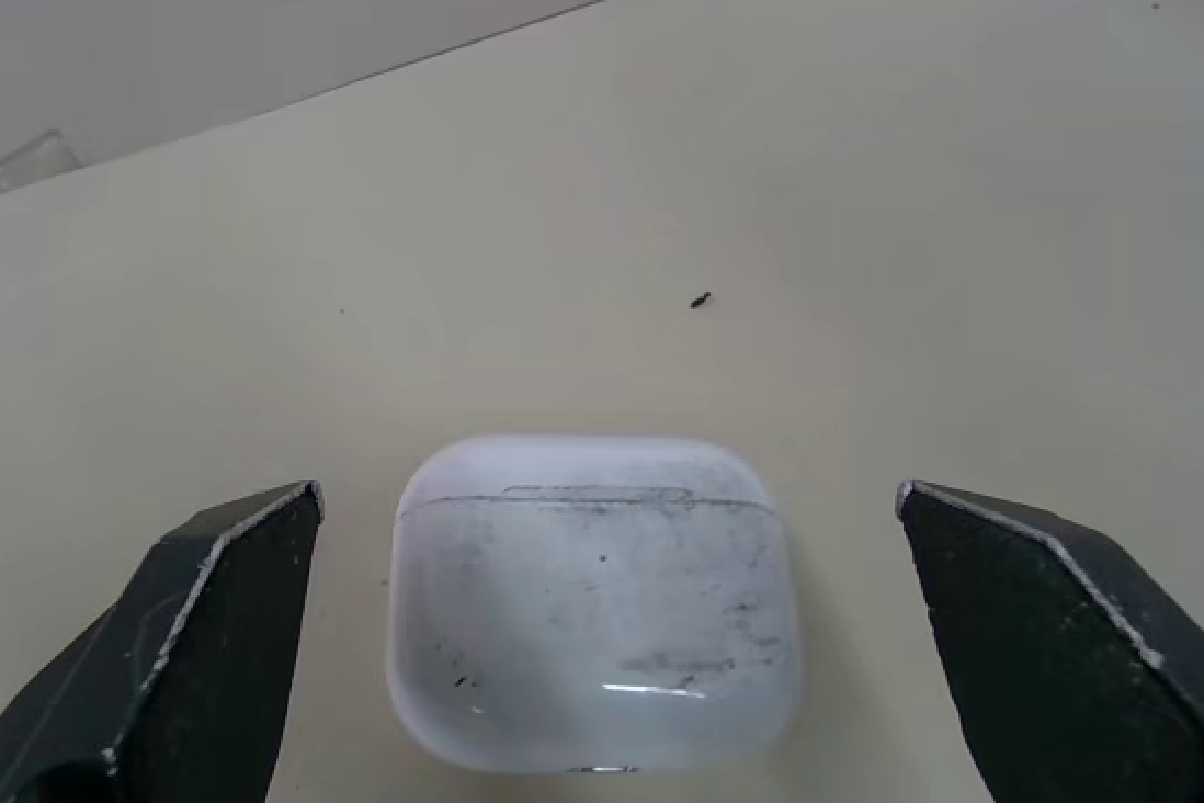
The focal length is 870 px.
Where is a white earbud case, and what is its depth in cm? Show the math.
Pixel: (591, 602)
Edges: (389, 605), (797, 605)
Apparent span = 797 − 389 = 408 px
Actual span ≈ 5.5 cm
Depth = focal length × actual span / apparent span = 870 × 5.5 / 408 = 11.7 cm
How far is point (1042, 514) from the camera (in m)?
0.080
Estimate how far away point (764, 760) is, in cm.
10.8
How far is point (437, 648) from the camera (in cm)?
10.9
